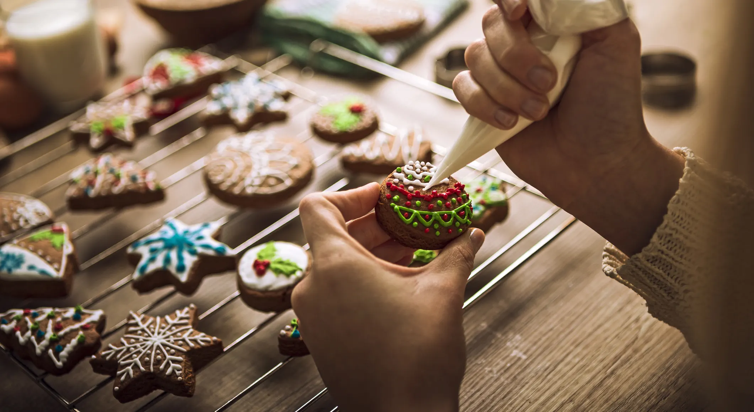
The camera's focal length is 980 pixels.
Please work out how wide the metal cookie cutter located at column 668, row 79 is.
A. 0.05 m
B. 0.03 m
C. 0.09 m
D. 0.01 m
A
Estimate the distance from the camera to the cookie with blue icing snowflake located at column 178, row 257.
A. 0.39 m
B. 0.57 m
B
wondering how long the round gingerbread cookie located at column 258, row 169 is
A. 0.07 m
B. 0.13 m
A
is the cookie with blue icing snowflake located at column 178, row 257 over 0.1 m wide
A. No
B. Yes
A
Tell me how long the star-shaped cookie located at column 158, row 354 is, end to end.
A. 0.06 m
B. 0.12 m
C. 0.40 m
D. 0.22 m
A
